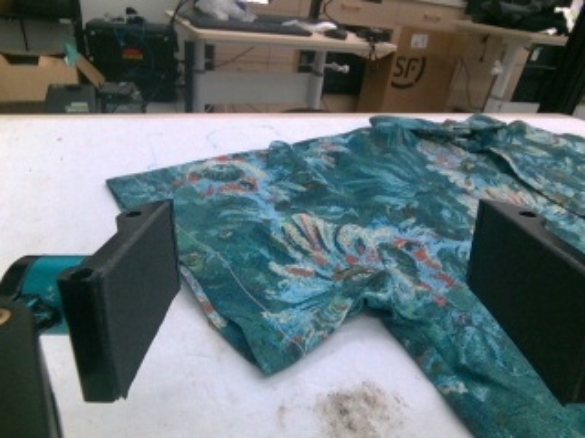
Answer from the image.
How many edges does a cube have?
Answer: A cube has 12 edges.
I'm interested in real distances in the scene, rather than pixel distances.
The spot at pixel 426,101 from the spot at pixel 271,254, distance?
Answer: approx 2935 mm
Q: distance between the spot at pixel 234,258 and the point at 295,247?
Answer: I'd say 39 mm.
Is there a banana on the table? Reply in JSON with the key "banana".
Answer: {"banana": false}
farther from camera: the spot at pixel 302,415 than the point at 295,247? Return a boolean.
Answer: false
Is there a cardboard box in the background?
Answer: Yes, there is a cardboard box in the background.
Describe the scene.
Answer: A patterned teal garment lies spread on a white tabletop, with black gripper jaws on either side of the view. Behind it is a cluttered room with desks, cardboard boxes and various equipment.
